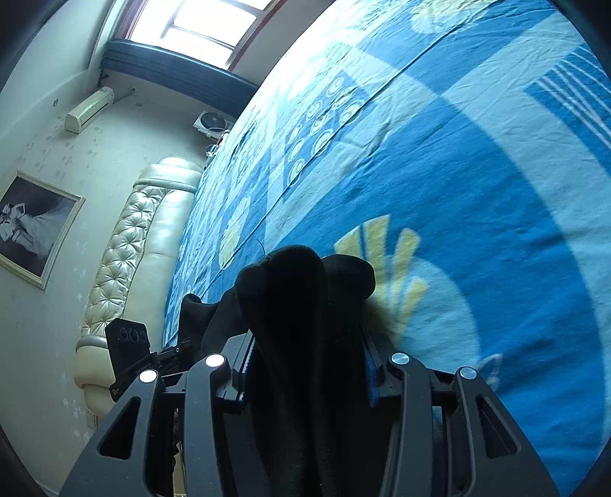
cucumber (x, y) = Can't see any cucumber.
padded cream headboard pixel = x=129, y=244
